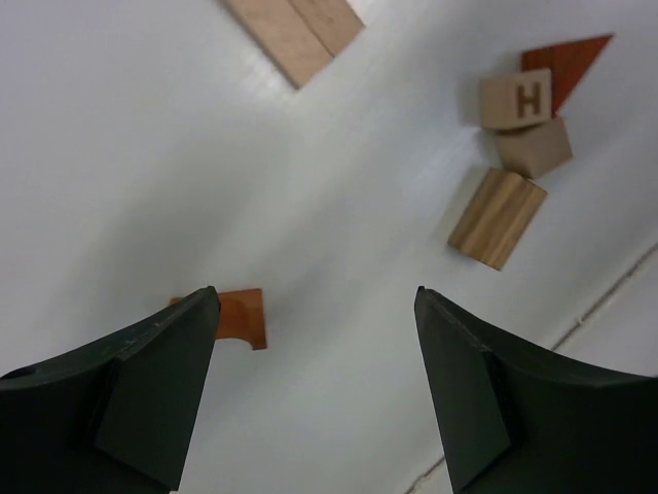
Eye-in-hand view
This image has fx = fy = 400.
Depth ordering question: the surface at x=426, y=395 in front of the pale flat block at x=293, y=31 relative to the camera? no
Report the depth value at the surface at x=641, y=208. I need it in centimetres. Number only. 30.7
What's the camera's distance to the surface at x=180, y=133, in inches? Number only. 9.1
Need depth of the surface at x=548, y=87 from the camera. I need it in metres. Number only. 0.234
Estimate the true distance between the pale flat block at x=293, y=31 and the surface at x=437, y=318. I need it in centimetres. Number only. 17.6
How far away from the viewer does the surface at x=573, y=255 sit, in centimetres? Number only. 30.8
